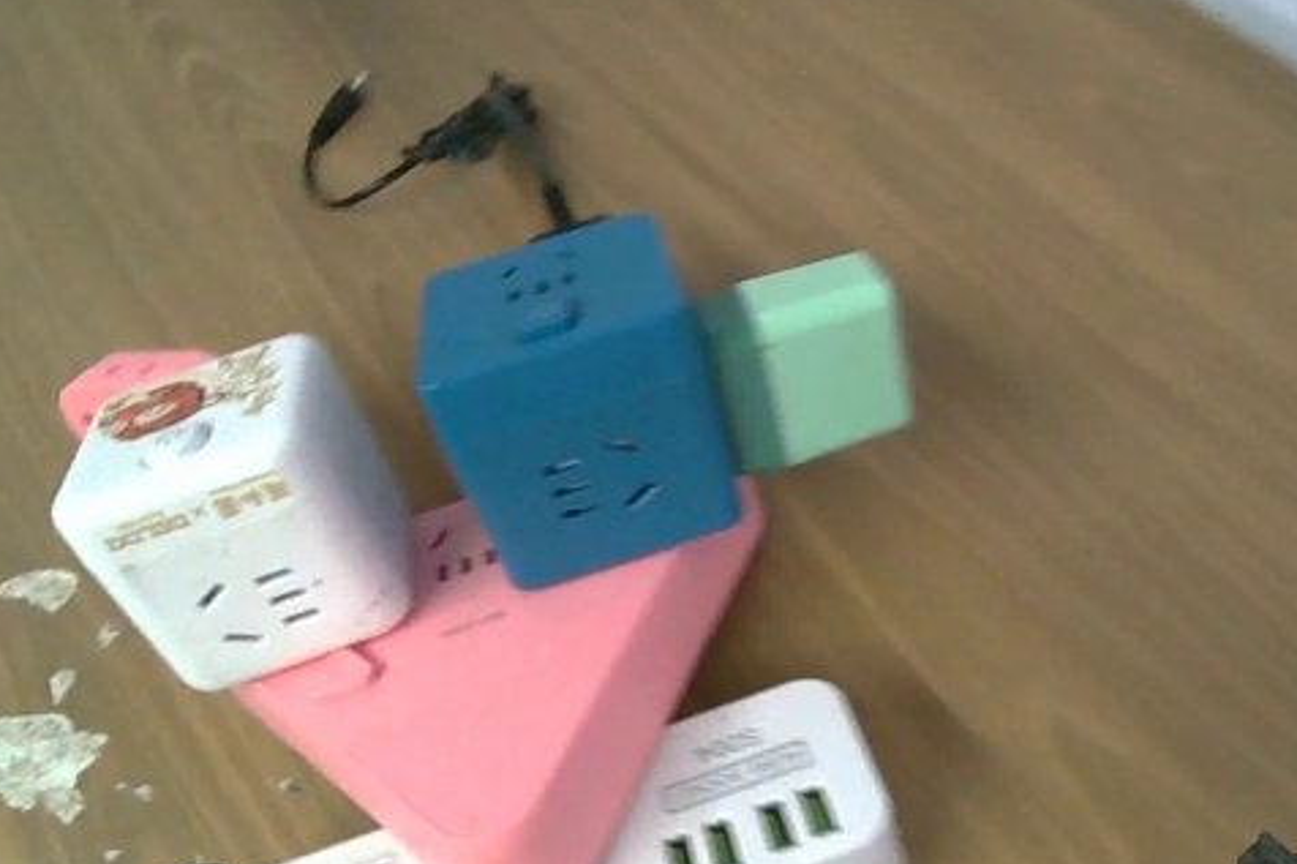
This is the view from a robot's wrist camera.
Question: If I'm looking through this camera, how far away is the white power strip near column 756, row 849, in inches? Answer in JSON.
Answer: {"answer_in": 9}

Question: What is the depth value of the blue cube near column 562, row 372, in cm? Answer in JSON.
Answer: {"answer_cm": 22}

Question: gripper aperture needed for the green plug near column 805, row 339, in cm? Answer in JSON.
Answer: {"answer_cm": 4}

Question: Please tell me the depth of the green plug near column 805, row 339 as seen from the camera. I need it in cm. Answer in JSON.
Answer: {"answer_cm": 24}

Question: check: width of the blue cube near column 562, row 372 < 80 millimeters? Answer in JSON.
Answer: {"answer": true}

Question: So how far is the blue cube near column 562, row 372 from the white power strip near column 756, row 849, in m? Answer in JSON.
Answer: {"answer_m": 0.11}

